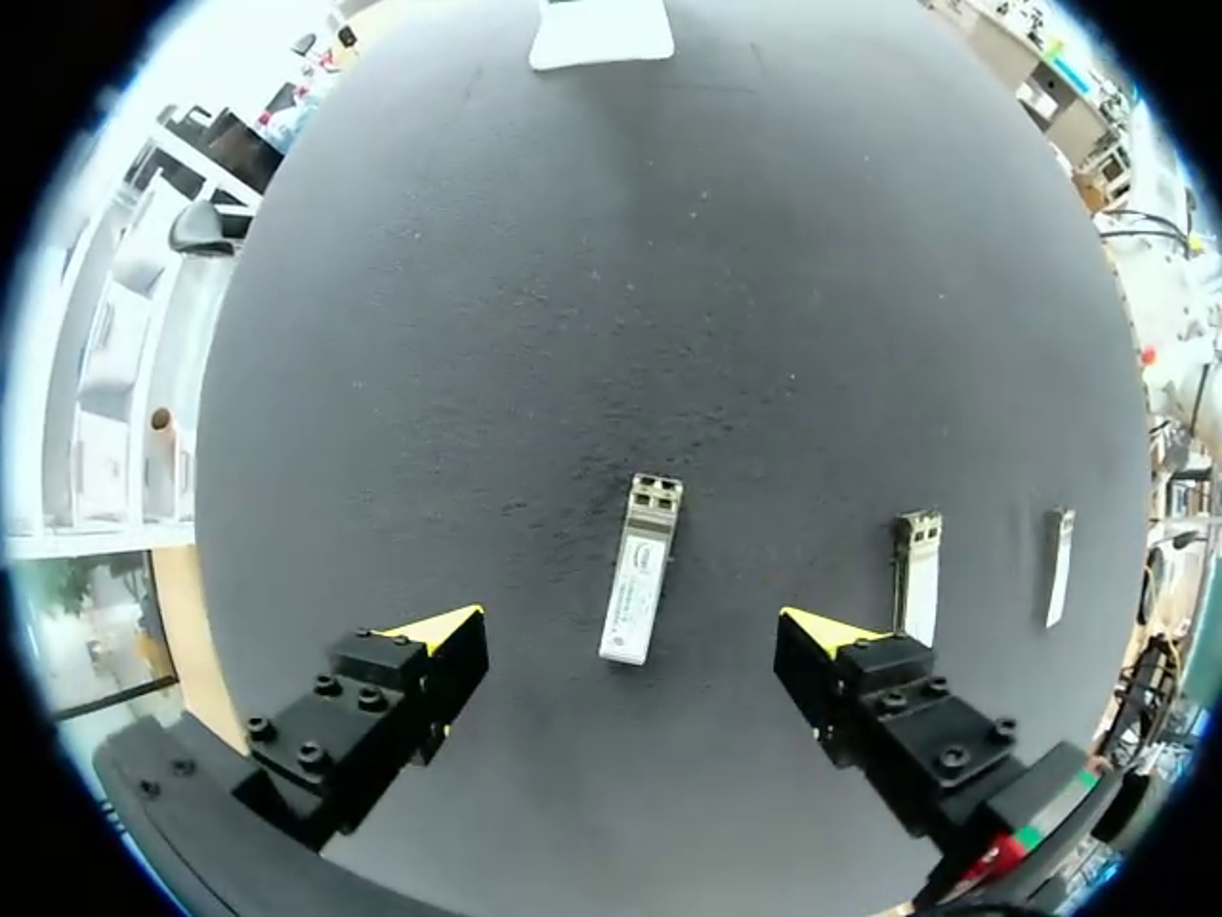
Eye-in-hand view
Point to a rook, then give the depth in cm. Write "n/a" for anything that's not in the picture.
n/a
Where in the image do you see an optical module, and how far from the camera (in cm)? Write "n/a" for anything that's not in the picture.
<644, 570>, 11cm
